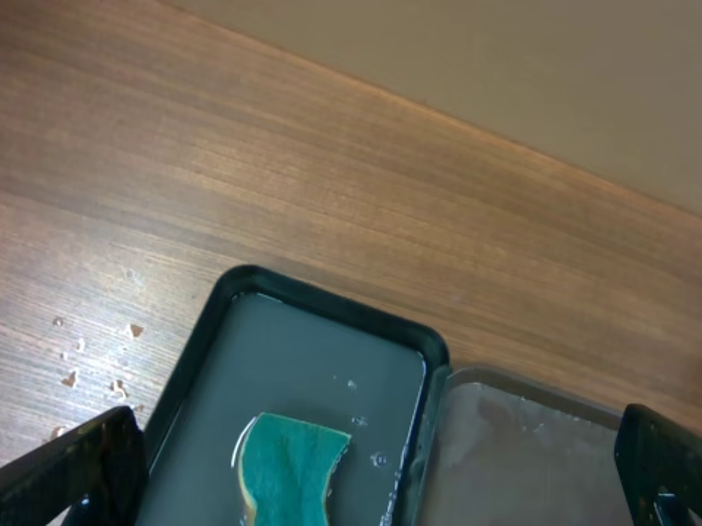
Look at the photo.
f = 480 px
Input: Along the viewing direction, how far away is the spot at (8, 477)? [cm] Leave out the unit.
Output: 7
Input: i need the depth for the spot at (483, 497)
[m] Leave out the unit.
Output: 0.36
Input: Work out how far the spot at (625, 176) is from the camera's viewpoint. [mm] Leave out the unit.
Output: 516
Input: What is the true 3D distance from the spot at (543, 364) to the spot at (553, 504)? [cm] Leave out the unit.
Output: 11
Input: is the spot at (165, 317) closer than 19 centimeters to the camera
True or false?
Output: False
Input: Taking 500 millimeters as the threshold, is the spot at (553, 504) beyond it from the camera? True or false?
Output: False
